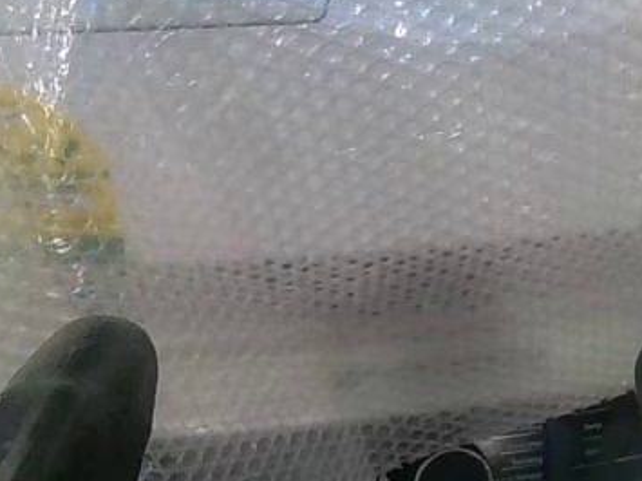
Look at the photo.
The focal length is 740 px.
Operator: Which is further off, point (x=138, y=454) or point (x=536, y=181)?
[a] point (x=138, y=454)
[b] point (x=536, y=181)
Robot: b
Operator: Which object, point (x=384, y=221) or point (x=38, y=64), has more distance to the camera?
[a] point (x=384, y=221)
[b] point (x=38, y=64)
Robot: a
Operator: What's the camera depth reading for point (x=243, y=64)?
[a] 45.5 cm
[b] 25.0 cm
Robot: b
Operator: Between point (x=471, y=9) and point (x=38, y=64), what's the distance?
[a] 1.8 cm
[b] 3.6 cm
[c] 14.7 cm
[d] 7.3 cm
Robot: c
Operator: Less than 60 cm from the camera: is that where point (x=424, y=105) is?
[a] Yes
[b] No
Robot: a
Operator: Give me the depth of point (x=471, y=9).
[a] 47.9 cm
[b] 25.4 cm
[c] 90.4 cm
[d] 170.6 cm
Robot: b
